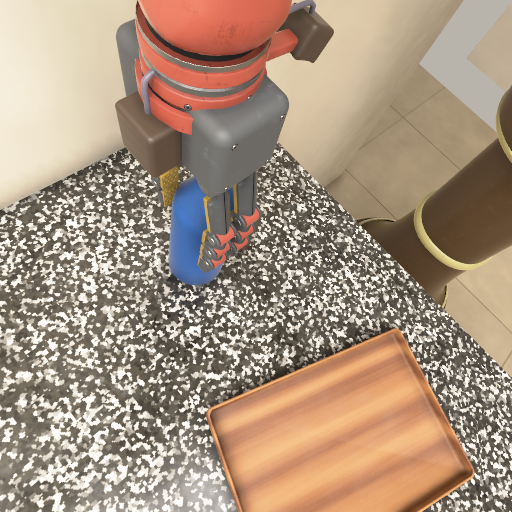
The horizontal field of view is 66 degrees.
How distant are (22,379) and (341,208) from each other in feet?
1.47

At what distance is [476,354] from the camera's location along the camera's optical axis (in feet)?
1.72

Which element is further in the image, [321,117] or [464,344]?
[321,117]

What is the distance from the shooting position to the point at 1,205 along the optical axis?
1.485 ft

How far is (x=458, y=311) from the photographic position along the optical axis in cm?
166.0

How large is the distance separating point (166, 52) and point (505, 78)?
2.87 metres

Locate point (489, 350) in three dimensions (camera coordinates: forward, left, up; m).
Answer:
(1.615, -0.966, -0.391)

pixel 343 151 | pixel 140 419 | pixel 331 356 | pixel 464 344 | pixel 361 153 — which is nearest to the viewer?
pixel 140 419

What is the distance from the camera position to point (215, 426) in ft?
1.35

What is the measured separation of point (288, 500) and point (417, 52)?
1.23m

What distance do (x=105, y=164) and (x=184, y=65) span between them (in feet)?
1.26

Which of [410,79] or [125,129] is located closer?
[125,129]

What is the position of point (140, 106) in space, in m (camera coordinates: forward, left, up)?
(0.204, 0.060, 0.078)

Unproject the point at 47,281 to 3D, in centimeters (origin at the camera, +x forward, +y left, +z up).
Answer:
(43.6, 23.3, -2.8)

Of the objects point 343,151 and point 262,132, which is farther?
point 343,151

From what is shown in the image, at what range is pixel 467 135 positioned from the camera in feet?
7.06

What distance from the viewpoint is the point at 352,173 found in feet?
6.05

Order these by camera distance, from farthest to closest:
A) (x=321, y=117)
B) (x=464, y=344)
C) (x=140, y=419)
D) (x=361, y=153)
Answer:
(x=361, y=153)
(x=321, y=117)
(x=464, y=344)
(x=140, y=419)

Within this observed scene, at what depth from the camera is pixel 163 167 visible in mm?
224

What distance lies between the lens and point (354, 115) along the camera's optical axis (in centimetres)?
120.9

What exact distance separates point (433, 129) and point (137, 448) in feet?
7.25

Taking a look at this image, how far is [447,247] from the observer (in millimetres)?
1015

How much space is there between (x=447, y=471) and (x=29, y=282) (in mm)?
518
